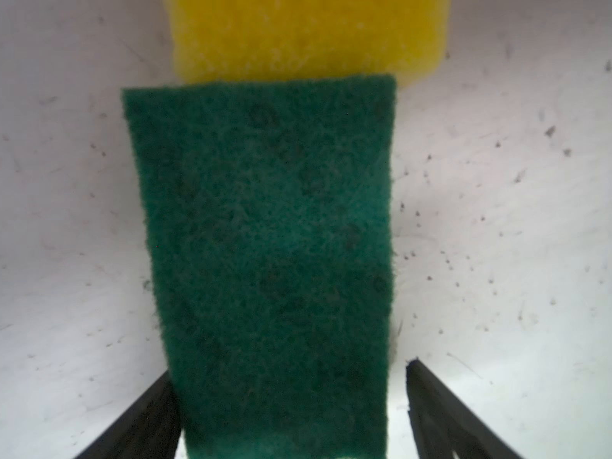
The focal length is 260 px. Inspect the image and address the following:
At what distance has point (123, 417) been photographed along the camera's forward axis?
0.067 meters

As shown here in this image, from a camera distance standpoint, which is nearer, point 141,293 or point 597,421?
point 141,293

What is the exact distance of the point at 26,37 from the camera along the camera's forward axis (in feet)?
0.243

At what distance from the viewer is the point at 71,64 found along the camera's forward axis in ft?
0.251

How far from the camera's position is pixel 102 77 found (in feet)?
0.256

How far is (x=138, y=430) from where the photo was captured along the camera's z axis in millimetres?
65

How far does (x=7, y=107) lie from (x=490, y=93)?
0.509 feet

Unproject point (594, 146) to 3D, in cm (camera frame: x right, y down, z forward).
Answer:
(10.1, -2.7, 9.4)

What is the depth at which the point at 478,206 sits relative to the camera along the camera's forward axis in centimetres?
9.6

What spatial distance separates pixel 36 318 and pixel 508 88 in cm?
18.2

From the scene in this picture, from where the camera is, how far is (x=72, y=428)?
103mm

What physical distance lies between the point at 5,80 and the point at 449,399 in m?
0.159

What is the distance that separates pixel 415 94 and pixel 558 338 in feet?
0.357

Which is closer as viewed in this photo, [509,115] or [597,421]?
[509,115]

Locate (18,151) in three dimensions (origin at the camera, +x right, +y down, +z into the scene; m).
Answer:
(-0.093, -0.024, 0.081)

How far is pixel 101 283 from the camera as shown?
9.2 centimetres

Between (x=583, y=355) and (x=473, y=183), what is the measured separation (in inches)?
3.43

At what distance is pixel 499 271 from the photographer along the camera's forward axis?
0.102m

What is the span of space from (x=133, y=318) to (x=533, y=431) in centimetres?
17.5

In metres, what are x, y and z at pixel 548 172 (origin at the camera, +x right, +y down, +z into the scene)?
(0.086, -0.019, 0.095)

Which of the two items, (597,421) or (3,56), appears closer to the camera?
(3,56)
